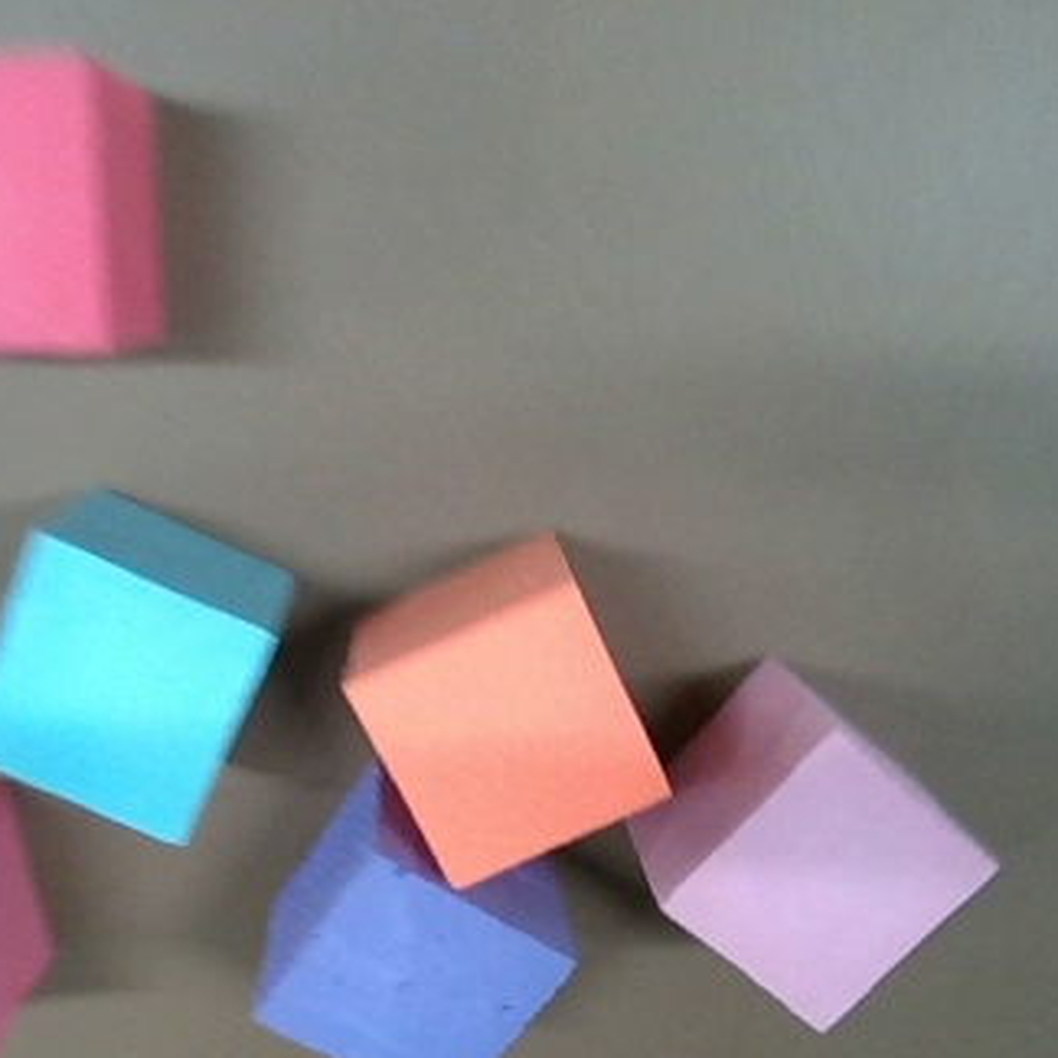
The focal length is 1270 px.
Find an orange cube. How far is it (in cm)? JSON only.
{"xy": [488, 697], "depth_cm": 29.6}
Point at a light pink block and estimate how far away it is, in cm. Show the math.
Position in the image: (801, 853)
Endpoints: (683, 749), (906, 951)
Span in the image = sqrt((906 - 683)**2 + (951 - 749)**2) = 301 px
Actual span ~ 7.8 cm
Depth = focal length * actual span / span in the image = 1270 * 7.8 / 301 = 32.9 cm
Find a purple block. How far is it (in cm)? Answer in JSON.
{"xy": [403, 974], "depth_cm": 32.3}
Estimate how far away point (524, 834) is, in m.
0.307
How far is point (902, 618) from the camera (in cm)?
35.3
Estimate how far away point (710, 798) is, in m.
0.329
